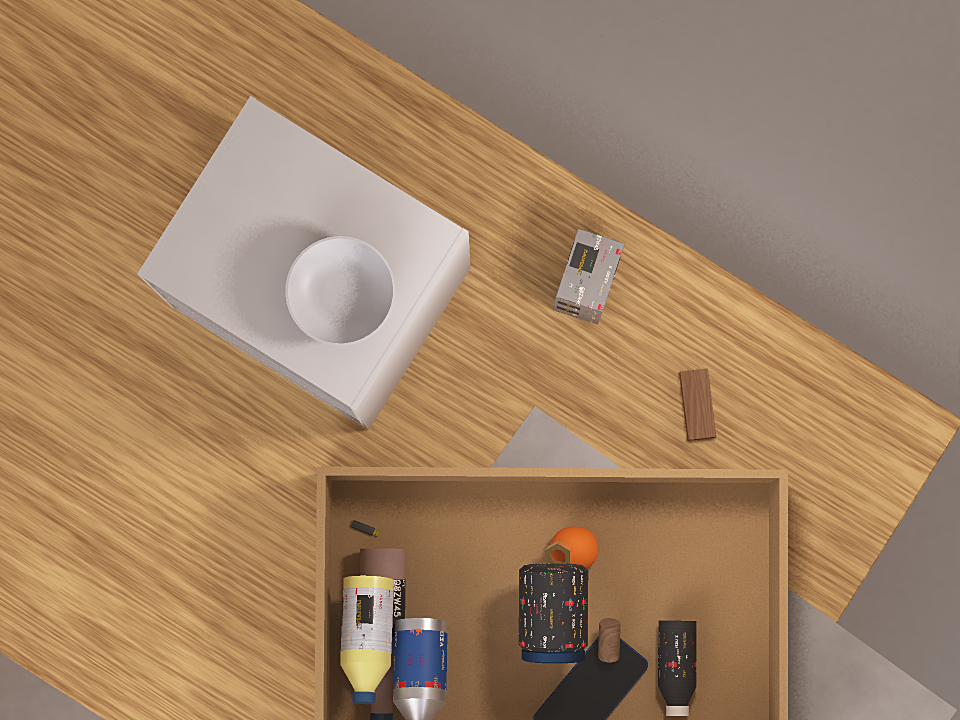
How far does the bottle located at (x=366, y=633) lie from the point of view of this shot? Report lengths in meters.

4.45

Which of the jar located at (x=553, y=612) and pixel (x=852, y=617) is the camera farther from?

pixel (x=852, y=617)

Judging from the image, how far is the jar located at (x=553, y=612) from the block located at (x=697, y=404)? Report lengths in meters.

0.36

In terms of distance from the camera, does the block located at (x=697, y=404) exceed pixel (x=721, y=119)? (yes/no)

no

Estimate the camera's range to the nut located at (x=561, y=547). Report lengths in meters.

4.51

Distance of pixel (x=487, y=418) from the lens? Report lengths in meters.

4.61

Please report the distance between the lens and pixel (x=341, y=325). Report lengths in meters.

4.16

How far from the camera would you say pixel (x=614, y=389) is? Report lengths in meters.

4.61

